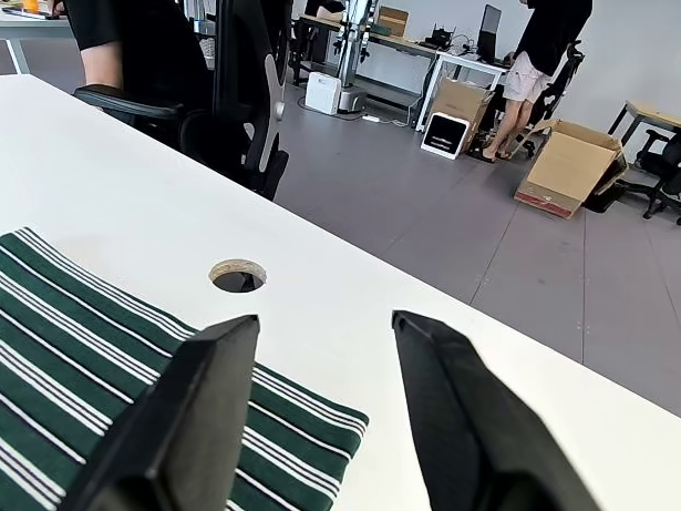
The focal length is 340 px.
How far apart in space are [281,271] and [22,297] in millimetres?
195

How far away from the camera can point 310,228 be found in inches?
15.28

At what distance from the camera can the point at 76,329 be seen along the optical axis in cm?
22.9

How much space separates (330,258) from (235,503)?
0.228 meters

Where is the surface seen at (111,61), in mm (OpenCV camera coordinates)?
(-561, -473, 853)

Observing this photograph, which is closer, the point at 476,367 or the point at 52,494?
the point at 476,367

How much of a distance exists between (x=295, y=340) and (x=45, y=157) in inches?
15.48

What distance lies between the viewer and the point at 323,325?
0.923ft

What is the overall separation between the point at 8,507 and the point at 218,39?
3.118 feet

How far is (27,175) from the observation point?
37.3 centimetres

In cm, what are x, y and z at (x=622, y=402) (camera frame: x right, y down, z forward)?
(23.6, 12.3, 27.2)

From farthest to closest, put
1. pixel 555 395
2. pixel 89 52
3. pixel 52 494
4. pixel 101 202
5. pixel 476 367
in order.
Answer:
pixel 89 52 > pixel 101 202 > pixel 555 395 > pixel 52 494 > pixel 476 367

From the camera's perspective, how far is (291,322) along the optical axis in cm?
27.7

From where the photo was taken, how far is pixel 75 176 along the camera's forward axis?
387 mm

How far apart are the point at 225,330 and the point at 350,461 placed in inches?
6.29

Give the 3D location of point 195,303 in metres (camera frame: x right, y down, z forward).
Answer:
(-0.118, 0.039, 0.271)

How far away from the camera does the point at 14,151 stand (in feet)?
1.338

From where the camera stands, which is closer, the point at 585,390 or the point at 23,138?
the point at 585,390

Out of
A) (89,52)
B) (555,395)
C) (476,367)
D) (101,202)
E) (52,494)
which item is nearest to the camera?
(476,367)

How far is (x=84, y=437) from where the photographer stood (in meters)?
0.179

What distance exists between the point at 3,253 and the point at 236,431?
31.9cm

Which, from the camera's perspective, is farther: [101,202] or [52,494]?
[101,202]

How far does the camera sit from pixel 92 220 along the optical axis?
1.096 feet
